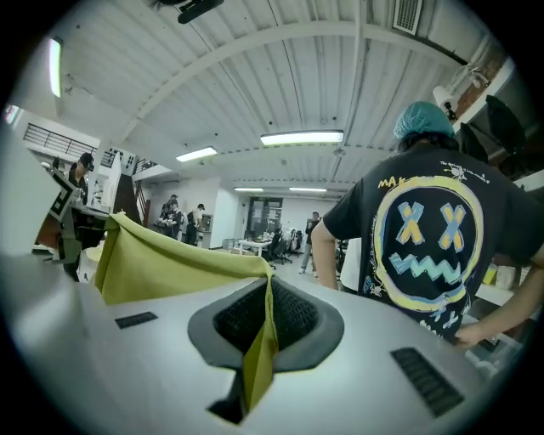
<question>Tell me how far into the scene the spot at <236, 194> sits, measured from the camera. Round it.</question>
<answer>517 cm.</answer>
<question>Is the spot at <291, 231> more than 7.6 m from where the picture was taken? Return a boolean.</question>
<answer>False</answer>
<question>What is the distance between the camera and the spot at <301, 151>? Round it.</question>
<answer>252 cm.</answer>
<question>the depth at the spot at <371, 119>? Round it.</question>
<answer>131 cm.</answer>
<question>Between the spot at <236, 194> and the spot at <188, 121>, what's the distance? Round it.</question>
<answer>355 cm.</answer>
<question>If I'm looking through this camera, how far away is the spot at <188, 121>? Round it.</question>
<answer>172 cm.</answer>
